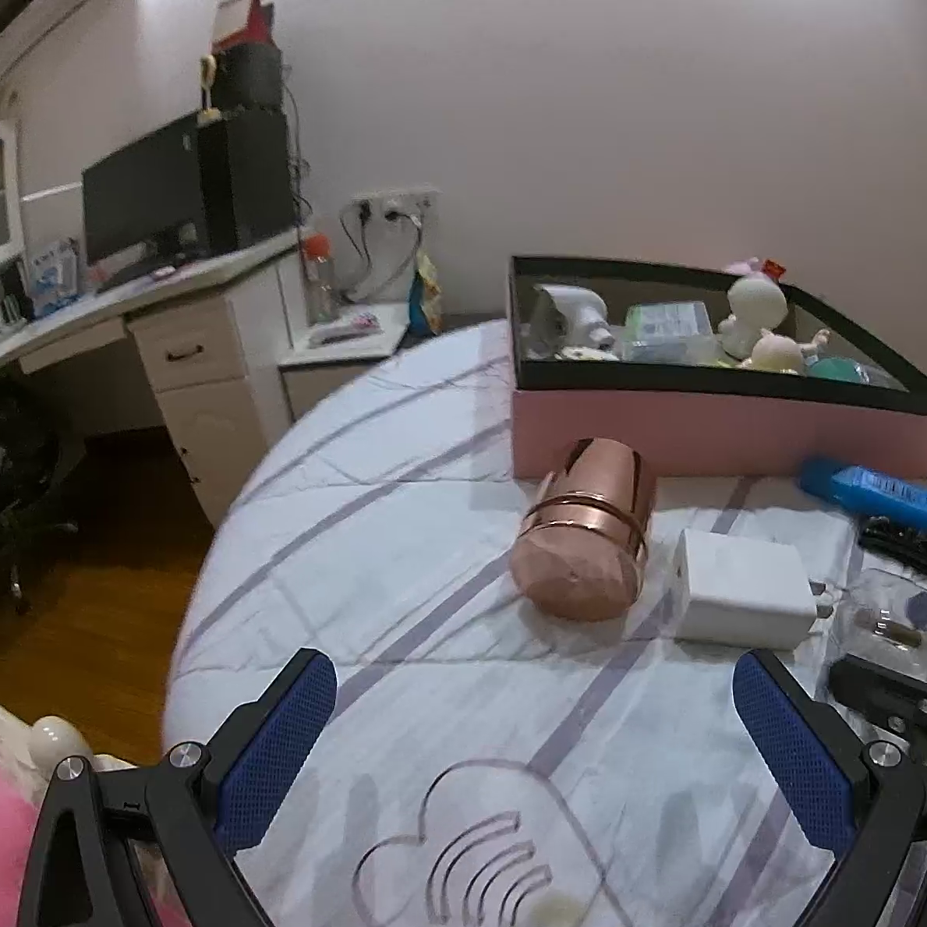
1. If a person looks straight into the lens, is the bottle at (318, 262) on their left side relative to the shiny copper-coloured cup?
No.
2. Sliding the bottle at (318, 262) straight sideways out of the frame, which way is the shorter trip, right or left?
Left.
